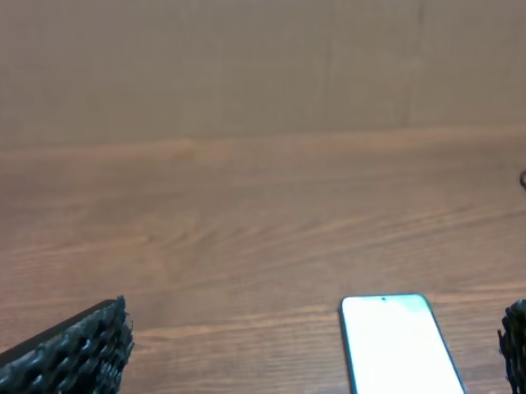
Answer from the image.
**Question:** Operator question: is the phone at (402,343) on the right of the gripper? Write 1 for yes and 0 for no.
**Answer:** 1

**Question:** Does the TCP fall short of the phone at (402,343) after 7 cm along its heading? Write 1 for yes and 0 for no.
**Answer:** 1

**Question:** Would the jaws have to travel up or down in the wrist-cam image to be aimed directly at the phone at (402,343)? Answer in a sentence.
**Answer:** To point straight at the phone at (402,343), the robot's hand shifts in its camera picture down.

